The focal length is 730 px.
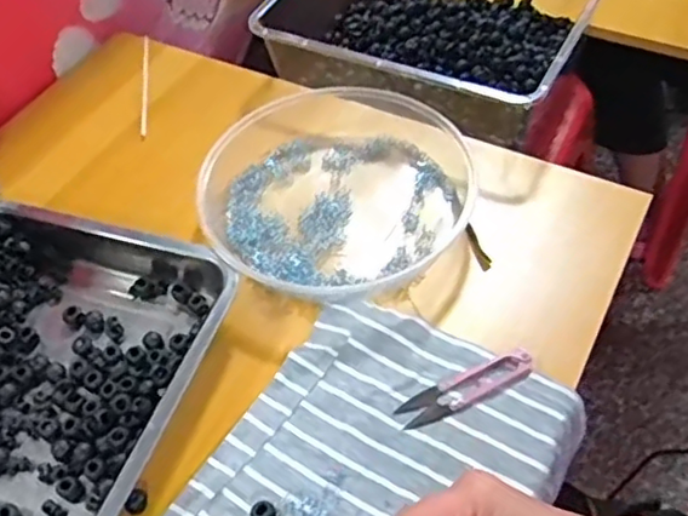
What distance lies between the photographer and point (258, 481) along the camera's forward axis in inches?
19.06

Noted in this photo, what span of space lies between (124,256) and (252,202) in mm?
114

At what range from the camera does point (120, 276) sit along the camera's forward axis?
596 millimetres

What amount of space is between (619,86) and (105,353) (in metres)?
0.872

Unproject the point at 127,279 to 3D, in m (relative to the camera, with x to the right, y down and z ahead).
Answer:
(-0.173, 0.017, 0.592)

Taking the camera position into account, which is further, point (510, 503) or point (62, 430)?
point (62, 430)

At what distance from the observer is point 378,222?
0.617 m

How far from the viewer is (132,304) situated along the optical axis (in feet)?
1.897

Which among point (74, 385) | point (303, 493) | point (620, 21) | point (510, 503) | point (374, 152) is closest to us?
point (510, 503)

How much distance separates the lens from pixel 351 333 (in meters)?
0.544

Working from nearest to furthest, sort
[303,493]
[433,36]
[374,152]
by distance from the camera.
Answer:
1. [303,493]
2. [374,152]
3. [433,36]

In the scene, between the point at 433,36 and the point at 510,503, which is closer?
the point at 510,503

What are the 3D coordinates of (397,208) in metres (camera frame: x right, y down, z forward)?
(0.046, -0.042, 0.624)

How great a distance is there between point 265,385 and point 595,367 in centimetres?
73.8

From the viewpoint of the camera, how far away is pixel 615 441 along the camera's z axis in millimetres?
1042

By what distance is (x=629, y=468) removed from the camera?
1.014m

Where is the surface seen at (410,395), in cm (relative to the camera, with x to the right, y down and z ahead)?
(4.7, 9.7, 51.6)

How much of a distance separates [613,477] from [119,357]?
2.460 ft

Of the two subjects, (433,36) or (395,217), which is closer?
(395,217)

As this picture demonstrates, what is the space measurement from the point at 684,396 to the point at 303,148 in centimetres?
74.1

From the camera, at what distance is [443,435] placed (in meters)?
0.496

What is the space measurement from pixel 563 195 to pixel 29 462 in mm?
466

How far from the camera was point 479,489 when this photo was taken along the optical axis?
37.9 centimetres
